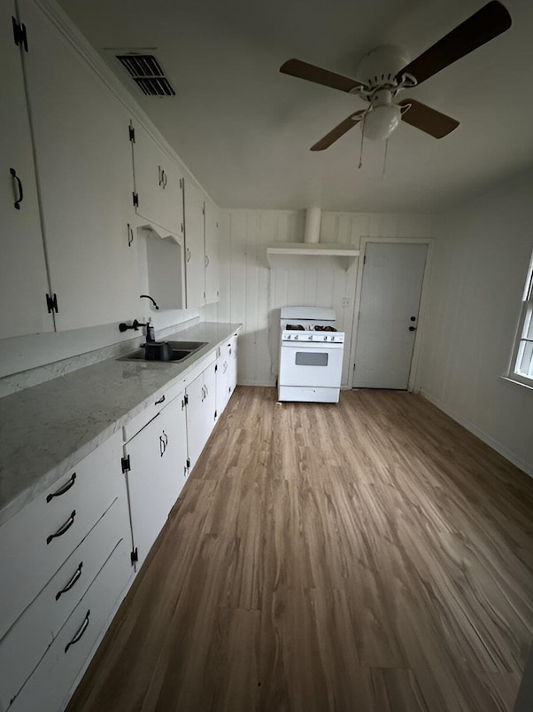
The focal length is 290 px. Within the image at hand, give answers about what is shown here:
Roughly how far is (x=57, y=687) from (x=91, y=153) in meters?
1.95

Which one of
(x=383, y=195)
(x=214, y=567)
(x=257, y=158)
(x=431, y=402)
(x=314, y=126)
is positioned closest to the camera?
(x=214, y=567)

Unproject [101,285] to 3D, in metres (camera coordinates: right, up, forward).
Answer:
(-0.81, 0.34, 1.43)

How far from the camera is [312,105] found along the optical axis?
5.43 ft

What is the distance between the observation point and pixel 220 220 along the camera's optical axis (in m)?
3.83

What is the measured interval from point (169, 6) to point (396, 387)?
421 cm

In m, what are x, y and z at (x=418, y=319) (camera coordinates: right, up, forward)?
(2.11, 0.50, 4.00)

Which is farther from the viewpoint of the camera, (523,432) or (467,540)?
(523,432)

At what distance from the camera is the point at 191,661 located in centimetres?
108

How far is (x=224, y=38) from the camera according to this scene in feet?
4.11

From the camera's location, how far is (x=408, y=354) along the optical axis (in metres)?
4.10

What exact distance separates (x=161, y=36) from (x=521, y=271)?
3.00 m

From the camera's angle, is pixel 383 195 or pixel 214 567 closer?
pixel 214 567

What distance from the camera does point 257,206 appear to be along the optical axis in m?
3.66

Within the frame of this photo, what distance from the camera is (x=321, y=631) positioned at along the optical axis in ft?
3.88

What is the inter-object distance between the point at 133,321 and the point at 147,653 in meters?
1.86

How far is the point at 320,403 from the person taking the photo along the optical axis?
3667 mm

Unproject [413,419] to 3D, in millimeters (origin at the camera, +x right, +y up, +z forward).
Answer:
(1669, -731, 3253)

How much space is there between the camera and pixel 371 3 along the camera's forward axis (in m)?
1.09

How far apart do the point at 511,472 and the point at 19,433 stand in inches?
125

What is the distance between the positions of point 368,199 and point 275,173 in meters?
1.23

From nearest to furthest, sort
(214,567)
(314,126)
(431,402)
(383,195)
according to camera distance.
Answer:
(214,567) → (314,126) → (383,195) → (431,402)
